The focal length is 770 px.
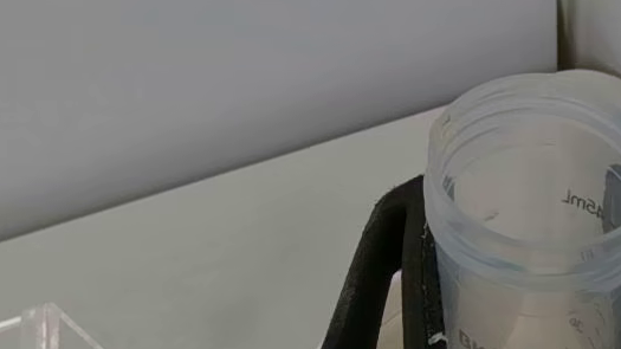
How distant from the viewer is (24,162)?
322mm

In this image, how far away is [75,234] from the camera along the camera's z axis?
12.82 inches

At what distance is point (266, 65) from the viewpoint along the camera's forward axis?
309mm

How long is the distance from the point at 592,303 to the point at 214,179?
0.241 m

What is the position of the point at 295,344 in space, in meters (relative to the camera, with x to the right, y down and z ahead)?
(-0.004, 0.058, 0.264)

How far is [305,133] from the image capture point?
0.338 meters

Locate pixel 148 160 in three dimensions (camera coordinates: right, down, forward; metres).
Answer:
(-0.063, -0.005, 0.333)

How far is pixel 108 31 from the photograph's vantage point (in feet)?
0.944

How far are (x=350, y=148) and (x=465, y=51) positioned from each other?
0.063 metres

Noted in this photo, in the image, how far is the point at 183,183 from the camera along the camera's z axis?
0.345 metres

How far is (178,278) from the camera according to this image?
0.296 m

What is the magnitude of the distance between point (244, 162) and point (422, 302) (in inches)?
9.73

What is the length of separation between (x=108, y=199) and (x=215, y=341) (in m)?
0.098

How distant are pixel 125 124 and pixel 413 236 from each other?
224 millimetres

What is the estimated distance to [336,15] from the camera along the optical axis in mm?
299

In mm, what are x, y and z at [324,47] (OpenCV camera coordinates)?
(7, -49, 309)

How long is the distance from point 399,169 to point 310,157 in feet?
0.125

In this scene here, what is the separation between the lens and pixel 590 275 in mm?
95
